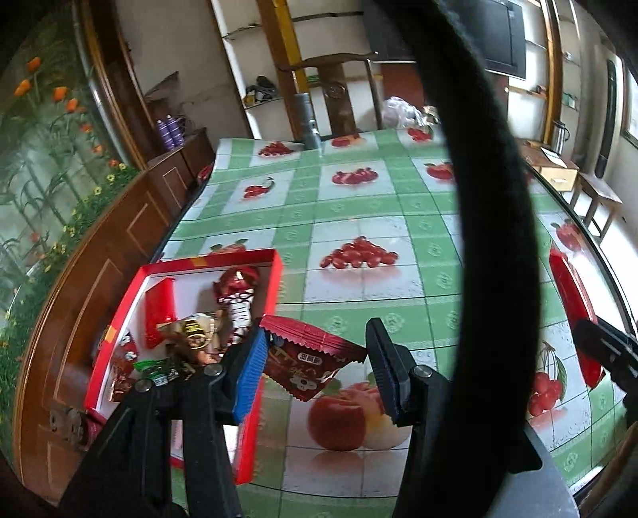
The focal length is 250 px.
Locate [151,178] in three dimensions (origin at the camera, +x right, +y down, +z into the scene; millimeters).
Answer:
(-940, -484, 1108)

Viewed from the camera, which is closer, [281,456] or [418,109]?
[281,456]

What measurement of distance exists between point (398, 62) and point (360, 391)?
162.0 centimetres

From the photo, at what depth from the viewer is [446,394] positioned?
61 millimetres

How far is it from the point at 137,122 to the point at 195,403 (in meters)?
1.718

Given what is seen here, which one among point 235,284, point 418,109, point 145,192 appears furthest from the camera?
point 418,109

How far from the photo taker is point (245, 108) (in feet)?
3.918

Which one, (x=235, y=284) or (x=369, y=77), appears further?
(x=369, y=77)

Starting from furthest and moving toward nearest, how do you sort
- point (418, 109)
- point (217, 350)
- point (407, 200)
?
point (418, 109)
point (407, 200)
point (217, 350)

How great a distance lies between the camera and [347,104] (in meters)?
0.959

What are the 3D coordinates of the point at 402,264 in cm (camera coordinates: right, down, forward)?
(10.2, 0.2, 28.1)

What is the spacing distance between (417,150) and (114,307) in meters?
1.253

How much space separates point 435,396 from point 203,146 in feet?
5.849

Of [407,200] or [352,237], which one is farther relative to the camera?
[407,200]

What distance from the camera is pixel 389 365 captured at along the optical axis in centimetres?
8.2

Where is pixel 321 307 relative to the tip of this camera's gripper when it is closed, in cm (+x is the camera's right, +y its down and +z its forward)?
(0.5, 1.4, 13.3)

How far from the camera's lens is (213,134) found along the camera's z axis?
146.7cm

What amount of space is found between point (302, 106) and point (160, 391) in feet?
1.995

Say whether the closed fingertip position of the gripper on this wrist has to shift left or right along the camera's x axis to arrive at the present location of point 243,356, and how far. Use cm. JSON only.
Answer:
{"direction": "left", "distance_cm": 2.8}

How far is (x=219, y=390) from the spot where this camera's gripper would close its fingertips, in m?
0.070

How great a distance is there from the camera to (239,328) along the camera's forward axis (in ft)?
0.774

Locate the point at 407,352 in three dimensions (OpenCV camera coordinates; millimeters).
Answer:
(35, 35, 87)

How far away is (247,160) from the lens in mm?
588

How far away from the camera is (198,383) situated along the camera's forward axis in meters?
0.067

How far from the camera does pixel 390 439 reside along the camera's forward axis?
0.160m

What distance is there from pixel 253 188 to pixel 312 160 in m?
0.152

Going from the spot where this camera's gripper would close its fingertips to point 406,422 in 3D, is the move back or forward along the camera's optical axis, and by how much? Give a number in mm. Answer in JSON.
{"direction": "back", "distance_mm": 69}
